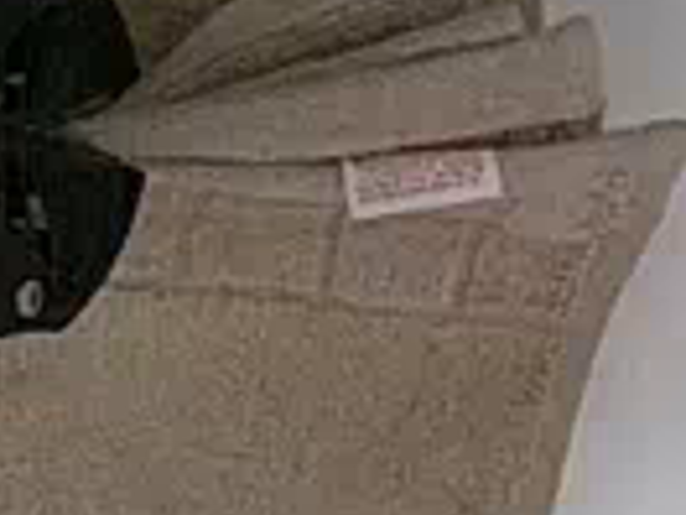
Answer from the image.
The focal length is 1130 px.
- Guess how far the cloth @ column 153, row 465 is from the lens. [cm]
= 27.9
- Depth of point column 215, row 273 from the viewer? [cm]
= 26.1
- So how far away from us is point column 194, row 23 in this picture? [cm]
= 25.0
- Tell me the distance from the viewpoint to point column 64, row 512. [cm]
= 27.9
